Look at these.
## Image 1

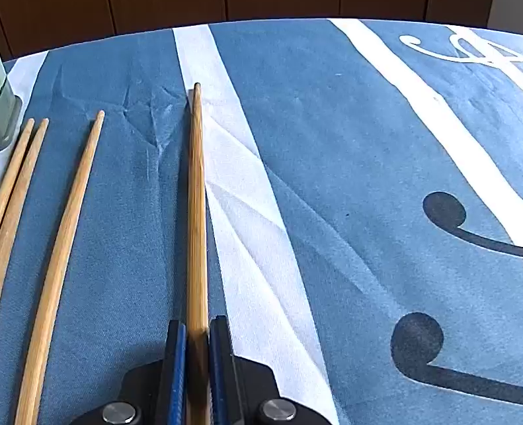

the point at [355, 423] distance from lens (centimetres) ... 11.4
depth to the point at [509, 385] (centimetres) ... 12.1
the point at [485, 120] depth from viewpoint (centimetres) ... 23.7
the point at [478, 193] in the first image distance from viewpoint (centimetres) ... 18.9
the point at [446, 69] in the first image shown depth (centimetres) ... 28.4
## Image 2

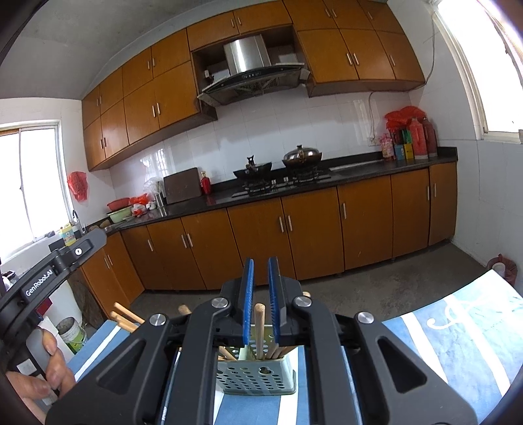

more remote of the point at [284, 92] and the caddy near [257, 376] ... point at [284, 92]
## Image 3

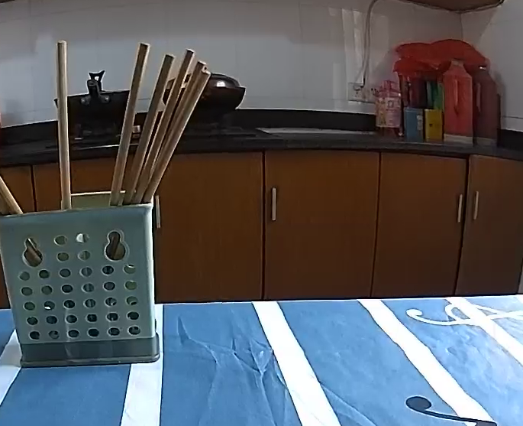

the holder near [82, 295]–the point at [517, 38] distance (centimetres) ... 218.3
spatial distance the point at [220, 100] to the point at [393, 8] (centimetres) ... 112.8
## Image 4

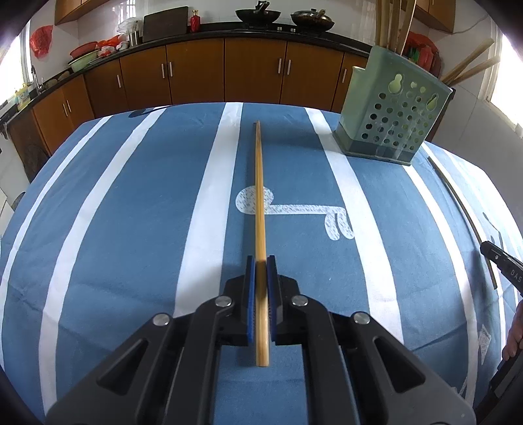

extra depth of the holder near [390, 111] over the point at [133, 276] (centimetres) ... 5.9
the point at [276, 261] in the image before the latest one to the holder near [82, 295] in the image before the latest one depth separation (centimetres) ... 129.7
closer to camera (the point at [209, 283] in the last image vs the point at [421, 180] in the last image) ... point at [209, 283] in the last image
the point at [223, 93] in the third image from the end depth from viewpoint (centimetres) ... 145.6
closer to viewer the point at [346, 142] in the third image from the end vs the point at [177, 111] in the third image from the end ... point at [177, 111] in the third image from the end
